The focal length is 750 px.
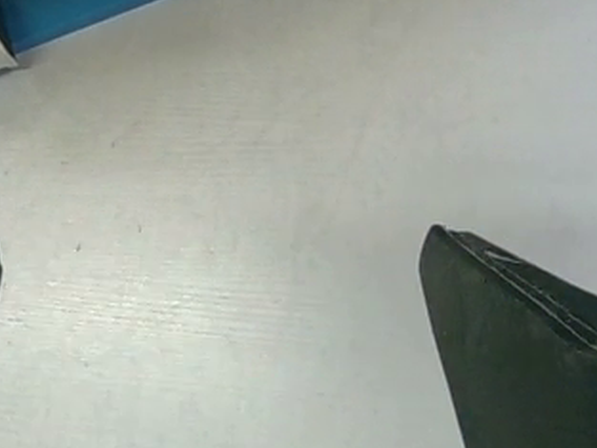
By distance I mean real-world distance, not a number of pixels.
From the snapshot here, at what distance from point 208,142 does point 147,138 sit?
0.128 feet

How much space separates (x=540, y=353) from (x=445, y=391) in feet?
1.09

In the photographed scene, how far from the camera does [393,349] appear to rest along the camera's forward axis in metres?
0.43

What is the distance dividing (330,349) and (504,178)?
142 mm

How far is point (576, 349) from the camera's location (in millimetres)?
93

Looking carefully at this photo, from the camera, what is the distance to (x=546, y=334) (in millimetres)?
101

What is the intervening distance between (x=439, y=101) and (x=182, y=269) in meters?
0.19

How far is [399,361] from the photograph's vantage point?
430 millimetres

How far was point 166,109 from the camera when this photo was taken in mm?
470

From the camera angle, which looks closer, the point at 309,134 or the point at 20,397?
the point at 20,397

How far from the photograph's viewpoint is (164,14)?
488 mm

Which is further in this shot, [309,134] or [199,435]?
[309,134]

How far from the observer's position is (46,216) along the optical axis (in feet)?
1.49

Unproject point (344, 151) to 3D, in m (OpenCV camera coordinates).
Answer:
(0.027, -0.045, 0.461)

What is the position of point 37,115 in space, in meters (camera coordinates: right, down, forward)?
(-0.170, -0.070, 0.470)

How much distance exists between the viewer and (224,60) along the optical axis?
0.48 m

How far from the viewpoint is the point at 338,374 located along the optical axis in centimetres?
42.8

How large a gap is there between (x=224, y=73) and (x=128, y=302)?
0.16 meters

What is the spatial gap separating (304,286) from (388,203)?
0.230ft

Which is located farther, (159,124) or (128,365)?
(159,124)

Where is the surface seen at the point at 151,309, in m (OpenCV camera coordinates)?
(-0.086, 0.049, 0.439)
